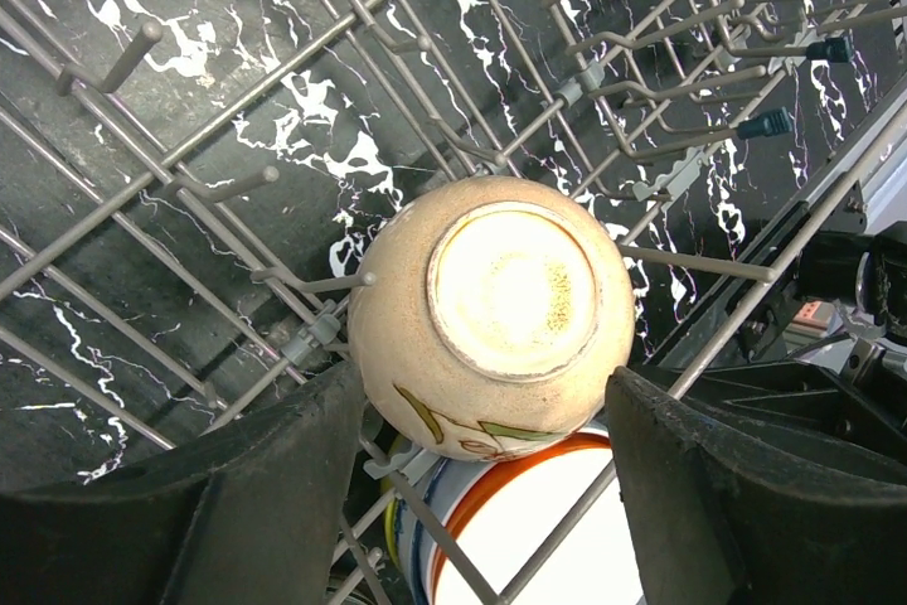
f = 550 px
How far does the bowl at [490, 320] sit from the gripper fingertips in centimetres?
Something like 3 centimeters.

